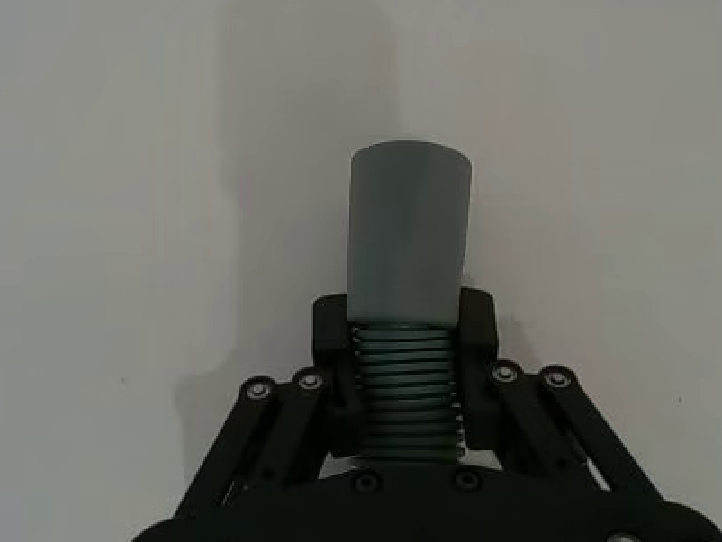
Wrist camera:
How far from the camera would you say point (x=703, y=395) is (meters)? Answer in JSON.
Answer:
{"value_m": 0.181}
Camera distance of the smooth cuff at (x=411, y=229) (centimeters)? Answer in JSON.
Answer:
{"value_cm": 16.5}
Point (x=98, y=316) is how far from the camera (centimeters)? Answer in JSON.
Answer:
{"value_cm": 18.4}
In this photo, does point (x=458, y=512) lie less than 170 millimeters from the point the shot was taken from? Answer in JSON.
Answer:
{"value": true}
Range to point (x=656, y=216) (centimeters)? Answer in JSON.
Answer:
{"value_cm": 18.8}
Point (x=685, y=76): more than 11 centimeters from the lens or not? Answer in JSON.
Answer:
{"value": true}
